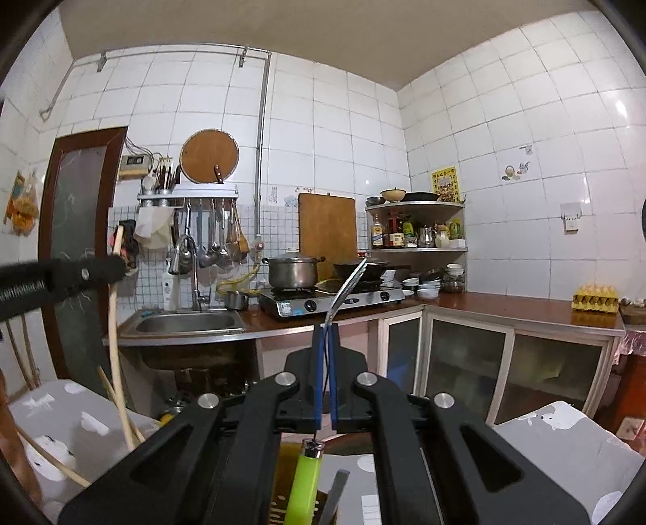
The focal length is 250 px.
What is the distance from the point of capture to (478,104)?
4.343ft

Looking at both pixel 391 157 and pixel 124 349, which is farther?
pixel 391 157

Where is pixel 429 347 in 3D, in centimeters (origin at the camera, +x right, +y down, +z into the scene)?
(59.0, 45.9, 125.7)

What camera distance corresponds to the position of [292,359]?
9.4cm

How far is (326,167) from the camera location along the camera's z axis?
1680 millimetres

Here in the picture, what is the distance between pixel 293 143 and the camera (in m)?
1.56

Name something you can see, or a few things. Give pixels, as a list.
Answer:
- steel fork (349, 289)

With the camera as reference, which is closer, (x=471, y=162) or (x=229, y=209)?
(x=229, y=209)

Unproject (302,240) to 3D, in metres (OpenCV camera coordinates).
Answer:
(-0.139, -0.159, 1.575)

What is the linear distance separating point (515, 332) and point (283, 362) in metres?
1.01

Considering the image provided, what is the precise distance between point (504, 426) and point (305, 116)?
1.96 meters

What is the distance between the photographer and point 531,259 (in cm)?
115.5

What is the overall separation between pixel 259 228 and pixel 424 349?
3.910ft

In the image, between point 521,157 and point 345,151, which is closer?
point 521,157

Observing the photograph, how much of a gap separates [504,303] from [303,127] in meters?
1.73

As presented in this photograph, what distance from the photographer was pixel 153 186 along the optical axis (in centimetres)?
109.7

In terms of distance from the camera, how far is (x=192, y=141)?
1229 mm

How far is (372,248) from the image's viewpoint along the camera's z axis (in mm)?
1823
